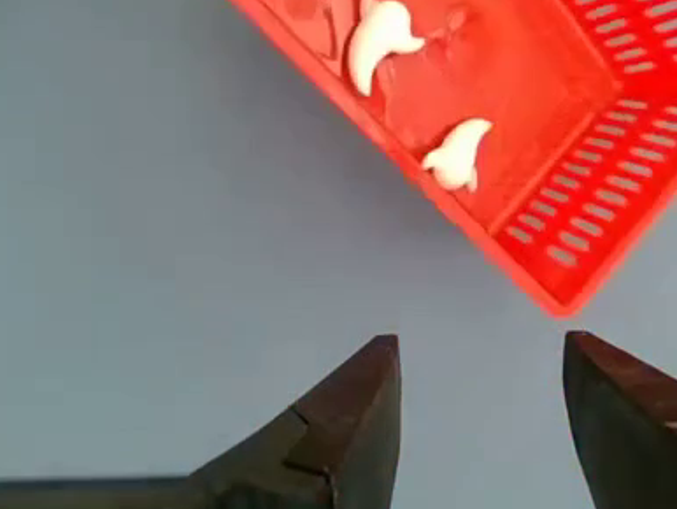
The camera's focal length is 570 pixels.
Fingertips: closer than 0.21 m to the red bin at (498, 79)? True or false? True.
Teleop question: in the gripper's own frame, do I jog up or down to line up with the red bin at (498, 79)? Up.
